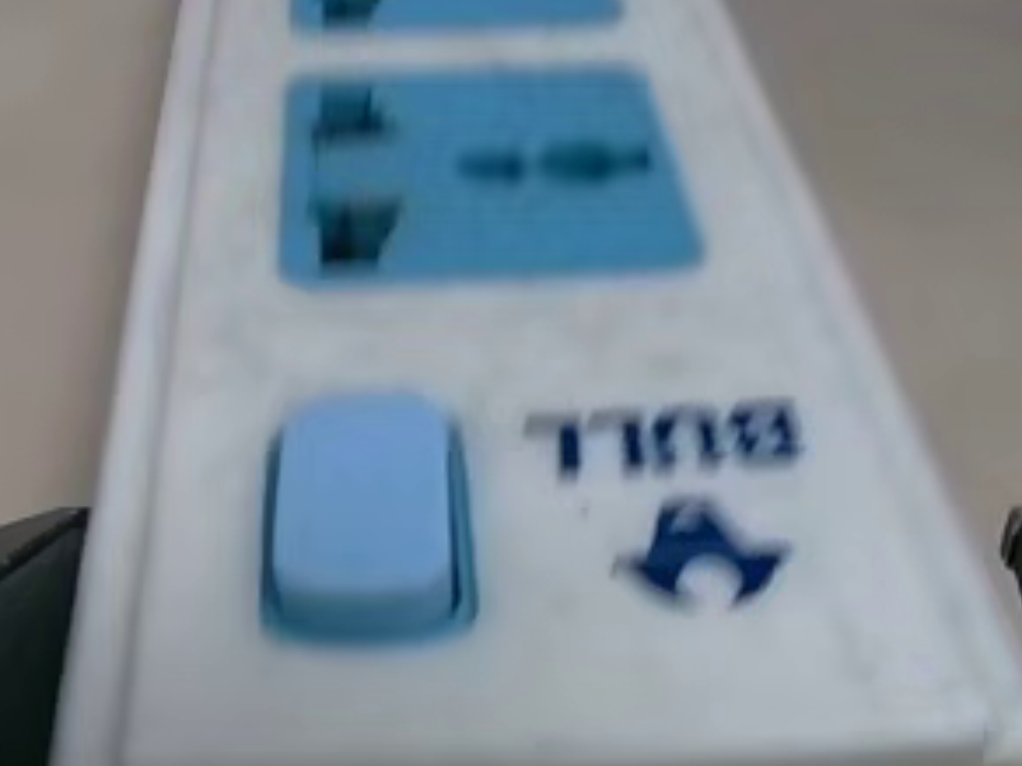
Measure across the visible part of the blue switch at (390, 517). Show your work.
Real span ≈ 1.2 cm
Opposite edges: (267, 517), (463, 517)
Span in the image = 463 − 267 = 196 px
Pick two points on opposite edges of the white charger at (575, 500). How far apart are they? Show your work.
Real span ≈ 6.0 cm
Opposite edges: (112, 421), (981, 570)
Span in the image = √((981 − 112)² + (570 − 421)²) = 882 px
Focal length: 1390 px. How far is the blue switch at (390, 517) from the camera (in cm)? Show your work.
Distance from the camera = focal length × real span / span in the image = 1390 × 1.2 / 196 = 8.5 cm
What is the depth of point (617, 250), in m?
0.114
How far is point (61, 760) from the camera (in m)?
0.079
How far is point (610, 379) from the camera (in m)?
0.102
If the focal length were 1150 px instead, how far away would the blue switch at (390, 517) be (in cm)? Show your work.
Distance from the camera = focal length × real span / span in the image = 1150 × 1.2 / 196 = 7.0 cm
